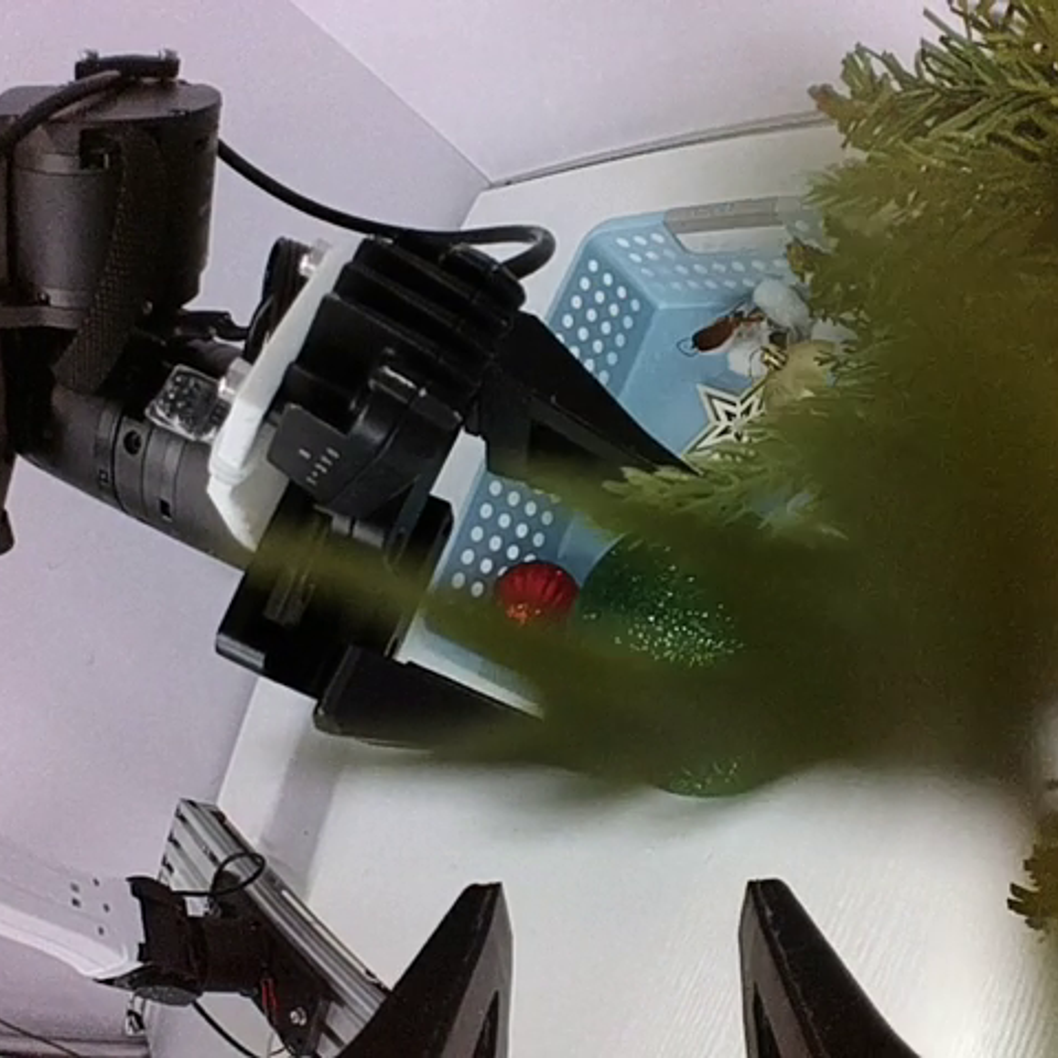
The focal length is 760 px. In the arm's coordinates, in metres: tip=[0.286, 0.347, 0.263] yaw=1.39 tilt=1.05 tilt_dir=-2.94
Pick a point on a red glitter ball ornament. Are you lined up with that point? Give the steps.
Red glitter ball ornament: pixel (536, 594)
Spot straight below the gripper: (961, 872)
Offset right in the picture ~ -0.205 m
Offset up in the picture ~ 0.171 m
Picture right, in the arm's axes = (cos(yaw), sin(yaw)) = (cos(1.39), sin(1.39)) = (0.180, 0.984)
Picture up, in the arm's axes = (-sin(yaw), cos(yaw)) = (-0.984, 0.180)
Move = offset right * picture right + offset up * picture up = -0.205 * (0.180, 0.984) + 0.171 * (-0.984, 0.180) = (-0.205, -0.171) m
Goal = tip + move = (0.286, 0.347) + (-0.205, -0.171) = (0.081, 0.176) m
Distance to move = sqrt((-0.205)**2 + (-0.171)**2) = 0.267 m
Lined up (within 0.02 m)? 0.267 >= 0.02, so no
